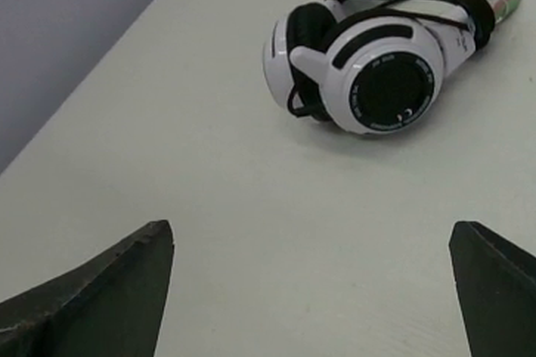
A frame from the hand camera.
Is the claim 'the white-and-black headphones is not on the left side of the photo' correct?
yes
Does the right side of the frame lie nearer to the white-and-black headphones than the left side does?
yes
